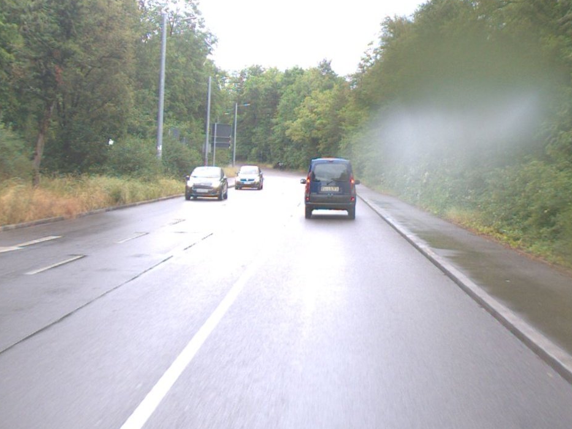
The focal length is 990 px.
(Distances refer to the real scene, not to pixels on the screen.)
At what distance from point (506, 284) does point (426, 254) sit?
17.8 feet

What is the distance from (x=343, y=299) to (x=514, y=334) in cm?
290

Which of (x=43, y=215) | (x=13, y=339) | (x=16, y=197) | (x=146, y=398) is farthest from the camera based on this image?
(x=16, y=197)

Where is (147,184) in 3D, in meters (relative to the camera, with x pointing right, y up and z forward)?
(-5.85, 1.23, 42.54)

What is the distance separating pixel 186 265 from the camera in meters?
15.7

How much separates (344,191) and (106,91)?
10280 millimetres

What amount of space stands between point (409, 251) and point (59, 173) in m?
17.7

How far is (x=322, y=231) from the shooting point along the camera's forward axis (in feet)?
80.4

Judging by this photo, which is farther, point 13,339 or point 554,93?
point 554,93

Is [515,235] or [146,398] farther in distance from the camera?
[515,235]

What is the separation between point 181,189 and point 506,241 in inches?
1244

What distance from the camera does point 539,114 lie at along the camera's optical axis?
1965cm

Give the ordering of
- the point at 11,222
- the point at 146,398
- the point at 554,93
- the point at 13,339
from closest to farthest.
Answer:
the point at 146,398
the point at 13,339
the point at 554,93
the point at 11,222

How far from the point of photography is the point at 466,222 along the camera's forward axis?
26.8 meters

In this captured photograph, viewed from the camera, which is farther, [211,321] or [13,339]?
[211,321]

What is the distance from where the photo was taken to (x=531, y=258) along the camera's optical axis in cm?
1690

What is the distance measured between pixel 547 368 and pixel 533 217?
37.5 ft

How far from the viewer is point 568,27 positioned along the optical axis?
775 inches

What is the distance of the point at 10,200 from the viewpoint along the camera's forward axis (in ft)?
78.9

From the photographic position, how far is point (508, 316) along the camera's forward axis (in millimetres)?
10170

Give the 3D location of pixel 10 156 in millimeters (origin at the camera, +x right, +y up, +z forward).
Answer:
(-6661, 1348, 24557)

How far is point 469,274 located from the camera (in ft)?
45.1

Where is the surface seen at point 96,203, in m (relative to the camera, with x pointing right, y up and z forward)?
(-5.96, 0.36, 31.87)
